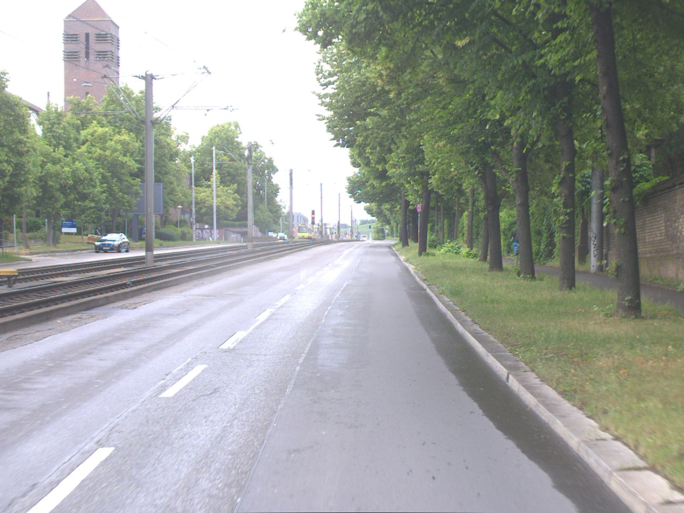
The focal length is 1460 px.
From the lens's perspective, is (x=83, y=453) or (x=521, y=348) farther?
(x=521, y=348)

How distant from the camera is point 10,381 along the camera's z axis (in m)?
14.3

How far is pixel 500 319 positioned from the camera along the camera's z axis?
22047mm

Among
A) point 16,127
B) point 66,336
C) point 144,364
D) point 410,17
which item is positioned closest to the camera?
point 144,364

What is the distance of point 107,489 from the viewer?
28.3 feet

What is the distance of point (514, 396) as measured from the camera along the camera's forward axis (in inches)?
524

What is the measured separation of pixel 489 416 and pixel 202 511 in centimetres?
435

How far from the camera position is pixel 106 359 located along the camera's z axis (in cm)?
1676

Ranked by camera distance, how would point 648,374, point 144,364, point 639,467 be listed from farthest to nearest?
1. point 144,364
2. point 648,374
3. point 639,467

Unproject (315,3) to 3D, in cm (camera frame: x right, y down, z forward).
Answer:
(-56, -530, 3087)

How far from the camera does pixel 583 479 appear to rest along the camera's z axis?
9005 mm

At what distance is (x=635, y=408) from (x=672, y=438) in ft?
5.28

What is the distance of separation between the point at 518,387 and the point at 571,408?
2250 mm

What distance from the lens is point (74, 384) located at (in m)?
14.0

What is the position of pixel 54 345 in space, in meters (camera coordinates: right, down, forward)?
(-3.62, 1.11, 18.51)

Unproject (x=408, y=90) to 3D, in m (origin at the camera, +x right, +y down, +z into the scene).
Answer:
(1.78, -4.43, 39.45)

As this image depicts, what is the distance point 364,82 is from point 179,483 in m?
34.4

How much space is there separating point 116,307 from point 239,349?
29.2 ft

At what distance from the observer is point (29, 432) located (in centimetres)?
1081

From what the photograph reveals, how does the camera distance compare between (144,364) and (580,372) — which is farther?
(144,364)

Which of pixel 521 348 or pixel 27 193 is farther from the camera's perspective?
pixel 27 193

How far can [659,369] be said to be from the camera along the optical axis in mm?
13750

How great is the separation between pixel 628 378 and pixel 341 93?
3182 centimetres
